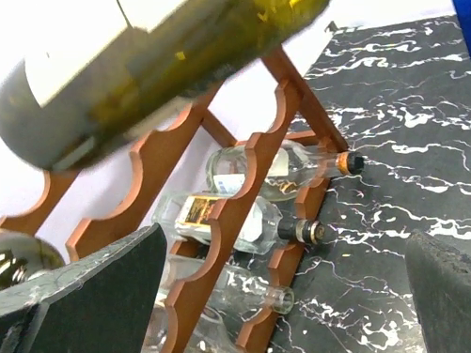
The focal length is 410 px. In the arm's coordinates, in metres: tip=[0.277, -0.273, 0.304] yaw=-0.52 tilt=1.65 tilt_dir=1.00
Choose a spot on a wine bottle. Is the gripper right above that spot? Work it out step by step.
Wine bottle: pixel (164, 25)
Where the gripper would land: below the picture
Error right in the picture ≈ -0.016 m
Error up in the picture ≈ 0.072 m
Picture right, in the arm's axes = (cos(yaw), sin(yaw)) = (cos(-0.52), sin(-0.52)) = (0.868, -0.497)
Picture up, in the arm's axes = (-sin(yaw), cos(yaw)) = (0.497, 0.868)
Move = error right × picture right + error up × picture up = -0.016 × (0.868, -0.497) + 0.072 × (0.497, 0.868) = (0.022, 0.070) m
Goal = tip + move = (0.277, -0.273) + (0.022, 0.070) = (0.299, -0.203) m
Distance to move = √(0.022² + 0.070²) = 0.073 m
Lined up (within 0.02 m)? 0.073 ≥ 0.02, so no
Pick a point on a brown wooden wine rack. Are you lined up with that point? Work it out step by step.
Brown wooden wine rack: pixel (159, 148)
Where the gripper would land: below the picture
Error right in the picture ≈ -0.158 m
Error up in the picture ≈ 0.195 m
Picture right, in the arm's axes = (cos(yaw), sin(yaw)) = (cos(-0.52), sin(-0.52)) = (0.868, -0.497)
Picture up, in the arm's axes = (-sin(yaw), cos(yaw)) = (0.497, 0.868)
Move = error right × picture right + error up × picture up = -0.158 × (0.868, -0.497) + 0.195 × (0.497, 0.868) = (-0.040, 0.248) m
Goal = tip + move = (0.277, -0.273) + (-0.040, 0.248) = (0.237, -0.025) m
Distance to move = √((-0.040)² + 0.248²) = 0.251 m
Lined up (within 0.02 m)? 0.251 ≥ 0.02, so no
